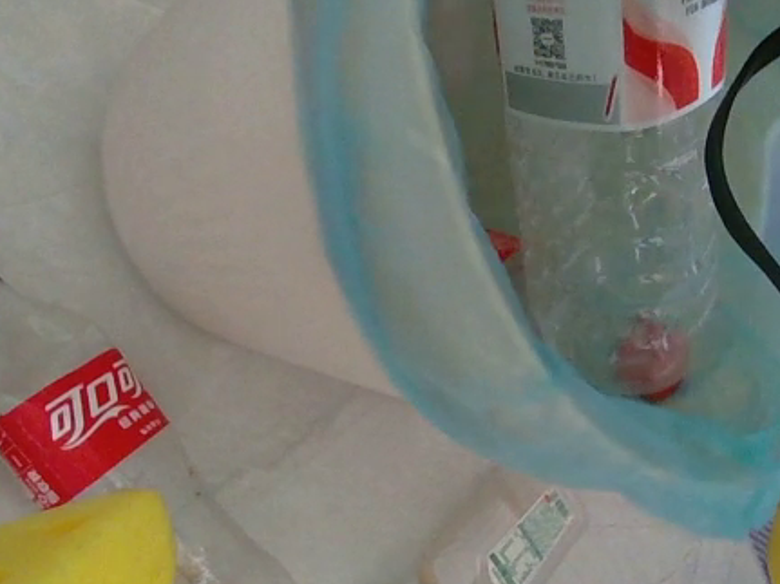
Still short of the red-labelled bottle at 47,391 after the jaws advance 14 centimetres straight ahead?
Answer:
Yes
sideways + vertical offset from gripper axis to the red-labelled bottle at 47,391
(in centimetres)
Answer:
Shift 18.0 centimetres to the left and 11.1 centimetres down.
